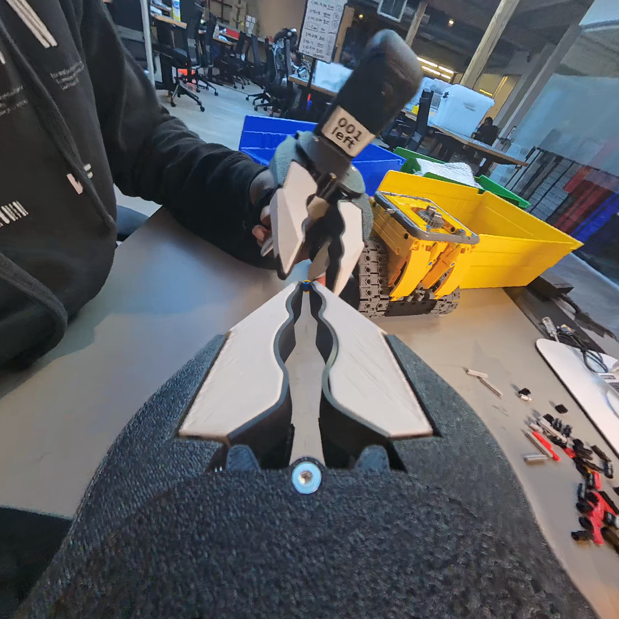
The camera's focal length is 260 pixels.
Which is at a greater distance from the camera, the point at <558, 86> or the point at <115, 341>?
the point at <558, 86>
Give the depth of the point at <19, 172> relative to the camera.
16.6 cm
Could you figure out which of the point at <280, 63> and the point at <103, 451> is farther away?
the point at <280, 63>
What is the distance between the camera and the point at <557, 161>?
408.0 cm
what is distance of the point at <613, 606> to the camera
16.6 cm
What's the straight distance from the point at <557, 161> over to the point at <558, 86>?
126.9 cm
